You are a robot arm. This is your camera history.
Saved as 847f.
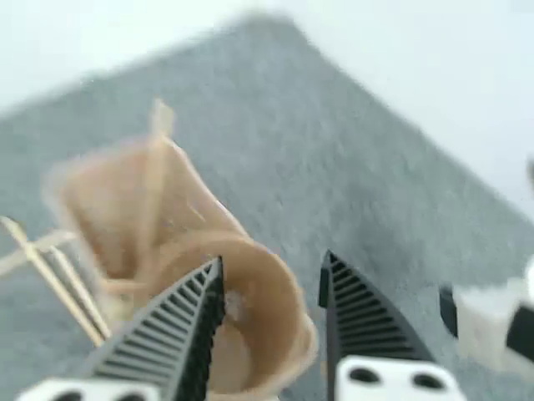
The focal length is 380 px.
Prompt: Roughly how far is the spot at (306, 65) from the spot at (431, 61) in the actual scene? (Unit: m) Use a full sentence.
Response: In the real scene, the spot at (306, 65) and the spot at (431, 61) are separated by 0.155 meters, point to point.

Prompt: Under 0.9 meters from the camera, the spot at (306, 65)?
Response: yes

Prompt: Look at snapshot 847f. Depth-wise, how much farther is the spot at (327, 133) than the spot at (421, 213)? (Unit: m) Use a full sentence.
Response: The offset in depth of the spot at (327, 133) relative to the spot at (421, 213) is 0.069 meters.

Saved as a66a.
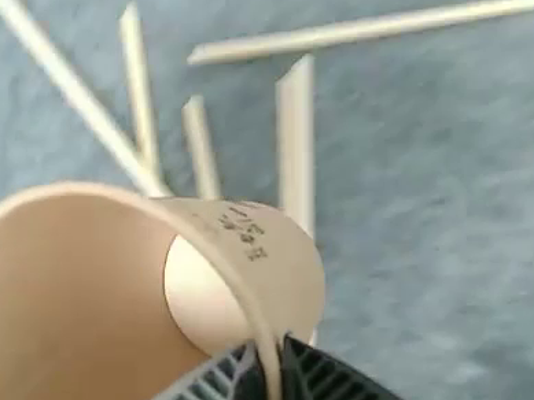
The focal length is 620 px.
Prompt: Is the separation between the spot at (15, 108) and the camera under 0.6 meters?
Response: yes

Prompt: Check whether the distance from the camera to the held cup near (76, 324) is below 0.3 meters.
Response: yes

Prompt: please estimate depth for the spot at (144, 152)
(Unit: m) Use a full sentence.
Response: The distance from the camera to the spot at (144, 152) is 0.254 meters.

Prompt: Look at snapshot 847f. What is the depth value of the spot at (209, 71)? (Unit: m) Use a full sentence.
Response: From the look of it, the spot at (209, 71) is 0.514 meters from the camera.

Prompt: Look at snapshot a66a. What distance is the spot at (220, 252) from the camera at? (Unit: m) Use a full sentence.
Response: Relative to the camera, the spot at (220, 252) sits at a depth of 0.119 meters.

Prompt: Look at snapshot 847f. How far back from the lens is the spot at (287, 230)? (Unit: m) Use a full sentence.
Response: The z-distance from the camera to the spot at (287, 230) is 0.369 meters.

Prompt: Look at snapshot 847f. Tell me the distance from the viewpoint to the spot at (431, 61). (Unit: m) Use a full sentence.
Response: The spot at (431, 61) has a depth from the camera of 0.476 meters.

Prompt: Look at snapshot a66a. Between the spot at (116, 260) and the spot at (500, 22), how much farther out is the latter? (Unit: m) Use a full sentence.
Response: The depth of the spot at (500, 22) exceeds that of the spot at (116, 260) by 0.082 meters.

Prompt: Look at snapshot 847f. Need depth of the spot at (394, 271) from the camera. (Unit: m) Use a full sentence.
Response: The camera sees the spot at (394, 271) at a depth of 0.335 meters.

